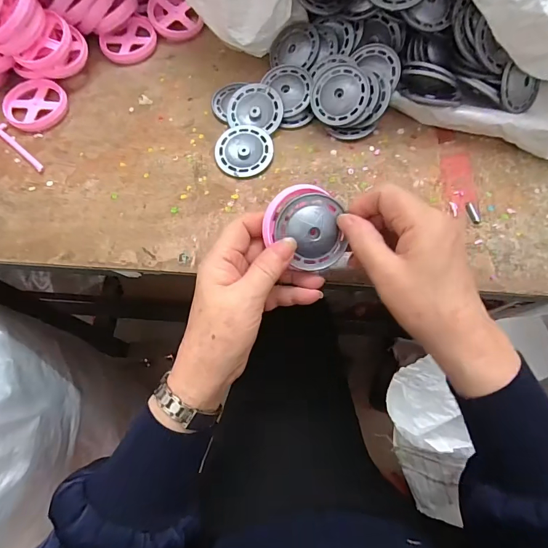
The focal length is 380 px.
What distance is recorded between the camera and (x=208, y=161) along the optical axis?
0.387 m

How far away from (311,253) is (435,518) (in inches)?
12.21

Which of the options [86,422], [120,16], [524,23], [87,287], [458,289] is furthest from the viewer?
[87,287]

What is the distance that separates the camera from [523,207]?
1.178 ft

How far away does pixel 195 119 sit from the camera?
0.408 meters

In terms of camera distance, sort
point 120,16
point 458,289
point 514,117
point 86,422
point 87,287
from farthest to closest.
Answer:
point 87,287 > point 86,422 > point 120,16 > point 514,117 > point 458,289

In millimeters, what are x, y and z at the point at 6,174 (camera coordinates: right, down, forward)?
(-274, -102, 389)

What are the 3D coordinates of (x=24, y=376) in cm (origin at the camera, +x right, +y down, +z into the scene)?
(-27.3, 11.2, 41.5)

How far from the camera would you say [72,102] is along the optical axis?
0.422m

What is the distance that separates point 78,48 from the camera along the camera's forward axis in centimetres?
41.6

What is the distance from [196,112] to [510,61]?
12.15 inches

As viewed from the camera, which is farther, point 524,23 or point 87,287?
point 87,287

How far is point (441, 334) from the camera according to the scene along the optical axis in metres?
0.237

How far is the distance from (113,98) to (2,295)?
1.277ft

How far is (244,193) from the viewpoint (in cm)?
37.1

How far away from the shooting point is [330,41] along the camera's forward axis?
1.301 ft

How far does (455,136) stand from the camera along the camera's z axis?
15.59 inches

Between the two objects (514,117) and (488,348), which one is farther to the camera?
(514,117)

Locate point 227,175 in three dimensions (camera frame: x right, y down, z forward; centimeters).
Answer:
(-4.6, -9.8, 37.9)

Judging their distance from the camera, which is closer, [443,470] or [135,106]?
[443,470]

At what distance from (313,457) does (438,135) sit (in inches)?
14.93

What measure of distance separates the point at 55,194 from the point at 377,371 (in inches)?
17.26

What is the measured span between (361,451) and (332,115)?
39.3 cm
